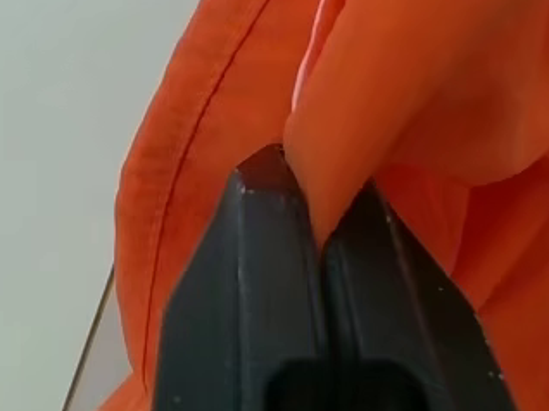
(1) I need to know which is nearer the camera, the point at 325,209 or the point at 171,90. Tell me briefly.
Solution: It looks like the point at 325,209 is nearer.
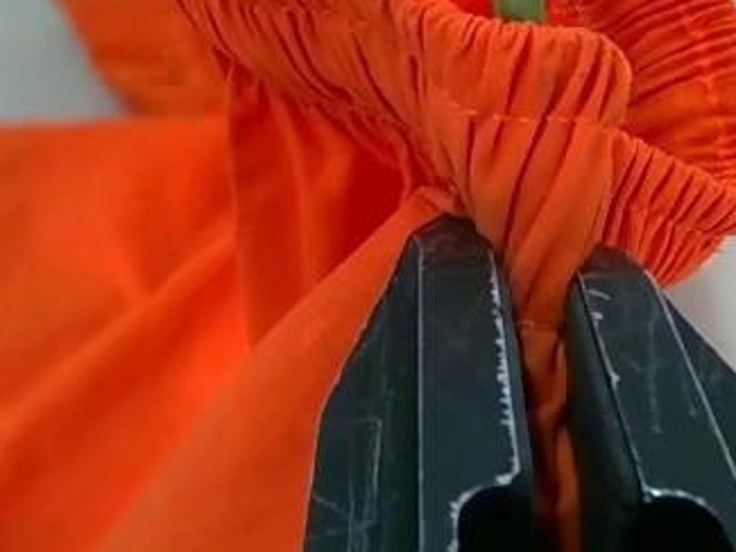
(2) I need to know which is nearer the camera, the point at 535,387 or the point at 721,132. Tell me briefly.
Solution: It looks like the point at 535,387 is nearer.
